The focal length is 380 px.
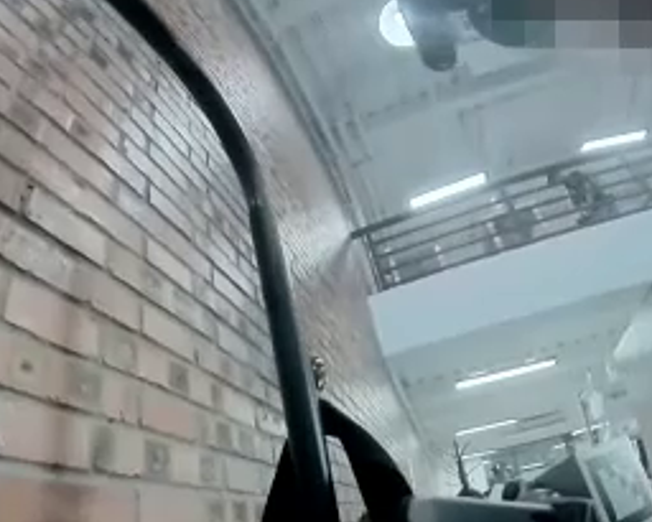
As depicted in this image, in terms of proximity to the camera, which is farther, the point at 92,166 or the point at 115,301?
the point at 92,166

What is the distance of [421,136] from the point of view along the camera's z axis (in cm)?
591.0

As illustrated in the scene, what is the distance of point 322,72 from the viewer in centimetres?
509.2

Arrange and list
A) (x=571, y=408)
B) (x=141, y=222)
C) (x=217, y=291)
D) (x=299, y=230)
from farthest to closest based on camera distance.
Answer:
(x=571, y=408)
(x=299, y=230)
(x=217, y=291)
(x=141, y=222)

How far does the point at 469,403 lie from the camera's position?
4.993 m

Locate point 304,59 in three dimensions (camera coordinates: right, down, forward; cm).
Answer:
(-18.4, -248.6, 490.1)

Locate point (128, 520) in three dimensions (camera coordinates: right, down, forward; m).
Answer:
(-0.192, 0.250, 0.284)

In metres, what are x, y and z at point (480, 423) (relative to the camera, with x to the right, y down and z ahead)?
(2.244, 2.113, 5.050)

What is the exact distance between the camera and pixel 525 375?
498.1 cm

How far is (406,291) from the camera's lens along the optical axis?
404.5 cm

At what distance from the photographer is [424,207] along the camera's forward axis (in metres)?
4.697

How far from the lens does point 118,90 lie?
2.183ft

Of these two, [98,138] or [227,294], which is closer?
[98,138]

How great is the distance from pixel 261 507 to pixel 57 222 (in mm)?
531

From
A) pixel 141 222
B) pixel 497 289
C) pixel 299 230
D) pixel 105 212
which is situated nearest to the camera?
pixel 105 212

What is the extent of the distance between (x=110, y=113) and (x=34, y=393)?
1.675ft

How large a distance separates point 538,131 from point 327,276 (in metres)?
4.799

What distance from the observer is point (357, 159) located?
236.17 inches

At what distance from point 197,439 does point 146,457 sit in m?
0.113

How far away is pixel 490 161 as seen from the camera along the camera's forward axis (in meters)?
5.970

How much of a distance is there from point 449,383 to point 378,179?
3.098 meters

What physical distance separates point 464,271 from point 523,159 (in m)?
2.580

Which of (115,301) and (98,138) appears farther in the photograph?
(98,138)
